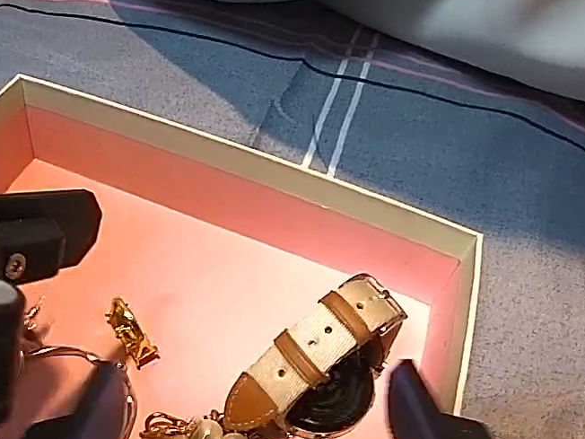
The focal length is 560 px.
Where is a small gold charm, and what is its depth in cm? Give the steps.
Location: (142, 350)
Endpoints: (112, 301), (148, 361)
Size in the image = √((148 - 112)² + (361 - 301)²) = 70 px
Real size ≈ 2.6 cm
Depth = focal length × real size / size in the image = 560 × 2.6 / 70 = 20.8 cm
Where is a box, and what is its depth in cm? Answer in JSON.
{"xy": [221, 241], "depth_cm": 23.5}
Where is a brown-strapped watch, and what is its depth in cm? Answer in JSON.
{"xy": [336, 350], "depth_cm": 14.9}
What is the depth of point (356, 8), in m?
0.324
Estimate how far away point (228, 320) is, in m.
0.212
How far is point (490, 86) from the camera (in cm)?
31.4
